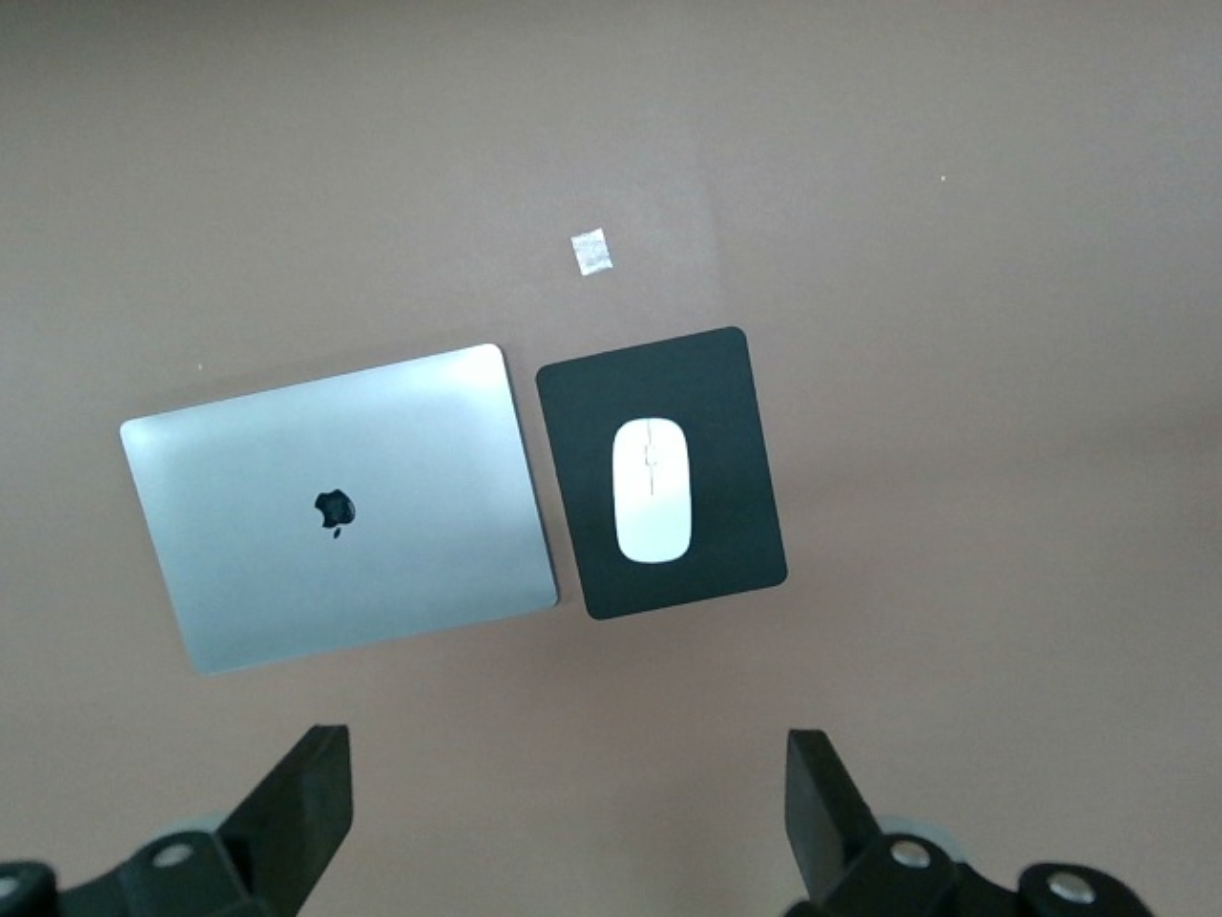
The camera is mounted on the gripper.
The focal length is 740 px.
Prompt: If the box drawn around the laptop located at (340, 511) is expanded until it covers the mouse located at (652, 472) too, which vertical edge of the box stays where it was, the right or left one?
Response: Left

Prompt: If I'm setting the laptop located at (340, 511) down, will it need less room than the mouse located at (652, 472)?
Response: No

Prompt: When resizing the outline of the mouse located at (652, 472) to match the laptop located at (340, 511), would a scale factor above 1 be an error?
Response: No

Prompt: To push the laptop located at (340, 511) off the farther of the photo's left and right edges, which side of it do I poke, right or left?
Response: Left

